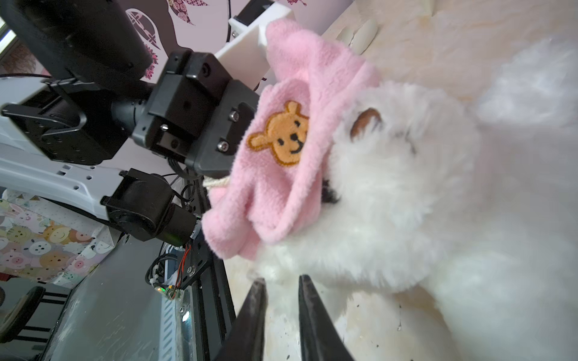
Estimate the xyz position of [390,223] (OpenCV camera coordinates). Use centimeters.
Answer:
(4.4, 2.0, 8.2)

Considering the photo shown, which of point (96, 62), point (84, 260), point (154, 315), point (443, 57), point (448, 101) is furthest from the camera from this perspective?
point (84, 260)

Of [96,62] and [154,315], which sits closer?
[96,62]

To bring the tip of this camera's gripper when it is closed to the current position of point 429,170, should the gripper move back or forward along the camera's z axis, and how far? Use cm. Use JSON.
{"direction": "back", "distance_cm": 1.9}

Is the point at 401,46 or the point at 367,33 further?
the point at 367,33

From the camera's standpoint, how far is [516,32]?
0.239 metres

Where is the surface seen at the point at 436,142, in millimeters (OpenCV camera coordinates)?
(58, -10, 75)

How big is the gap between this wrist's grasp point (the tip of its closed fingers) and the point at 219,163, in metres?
0.076

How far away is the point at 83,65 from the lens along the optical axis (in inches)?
5.49

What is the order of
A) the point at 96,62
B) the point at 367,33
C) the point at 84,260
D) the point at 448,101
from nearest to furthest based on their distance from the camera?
the point at 448,101
the point at 96,62
the point at 367,33
the point at 84,260

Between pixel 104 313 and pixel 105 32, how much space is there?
551 mm

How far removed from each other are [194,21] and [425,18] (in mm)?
522

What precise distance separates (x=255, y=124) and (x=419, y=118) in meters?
0.068

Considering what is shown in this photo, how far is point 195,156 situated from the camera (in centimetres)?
13.8

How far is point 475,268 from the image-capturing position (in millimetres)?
85

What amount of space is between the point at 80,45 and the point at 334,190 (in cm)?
18.2

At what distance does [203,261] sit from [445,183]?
13.40 inches

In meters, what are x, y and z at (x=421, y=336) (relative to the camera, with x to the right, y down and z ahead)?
(0.105, 0.114, 0.150)

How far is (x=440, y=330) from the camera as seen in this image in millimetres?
146

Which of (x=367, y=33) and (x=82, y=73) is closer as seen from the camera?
(x=82, y=73)

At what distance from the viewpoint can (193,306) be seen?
0.986 ft

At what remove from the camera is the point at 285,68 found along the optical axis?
130mm

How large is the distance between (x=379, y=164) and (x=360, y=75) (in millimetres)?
38

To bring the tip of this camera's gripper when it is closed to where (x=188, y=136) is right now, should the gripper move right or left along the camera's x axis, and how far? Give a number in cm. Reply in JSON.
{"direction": "left", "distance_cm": 6.2}

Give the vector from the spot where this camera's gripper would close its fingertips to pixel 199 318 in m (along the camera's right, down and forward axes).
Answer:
(-0.111, 0.141, 0.187)

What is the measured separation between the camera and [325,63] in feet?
0.325

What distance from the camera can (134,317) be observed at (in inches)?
14.42
